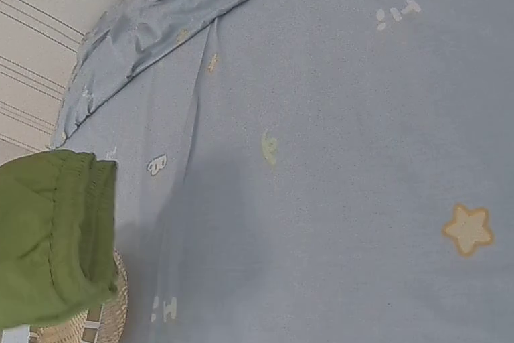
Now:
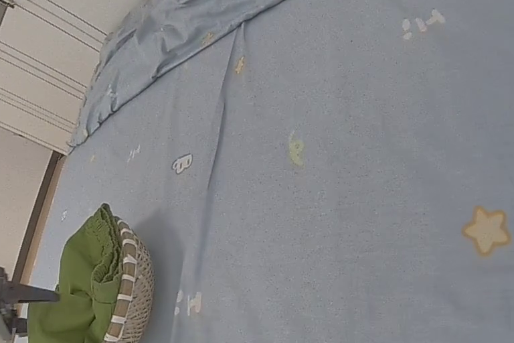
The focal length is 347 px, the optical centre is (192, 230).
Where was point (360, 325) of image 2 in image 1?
[337, 331]
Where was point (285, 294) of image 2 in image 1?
[261, 299]
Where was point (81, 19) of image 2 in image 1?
[57, 19]
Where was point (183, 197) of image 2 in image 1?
[158, 200]
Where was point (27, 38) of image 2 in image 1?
[3, 41]
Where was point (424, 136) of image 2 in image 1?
[401, 131]
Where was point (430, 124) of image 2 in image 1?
[407, 118]
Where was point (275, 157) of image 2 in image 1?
[249, 157]
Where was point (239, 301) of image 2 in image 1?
[215, 307]
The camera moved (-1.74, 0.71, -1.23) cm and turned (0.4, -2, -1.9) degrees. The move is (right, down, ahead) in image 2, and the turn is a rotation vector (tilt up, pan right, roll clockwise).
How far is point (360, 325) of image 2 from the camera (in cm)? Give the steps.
Same point in image 1: (337, 331)
Lens distortion: too large to triangulate
Depth ≈ 26.9 cm
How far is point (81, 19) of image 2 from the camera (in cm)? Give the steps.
Same point in image 1: (57, 19)
Lens distortion: too large to triangulate
Depth ≈ 127.1 cm
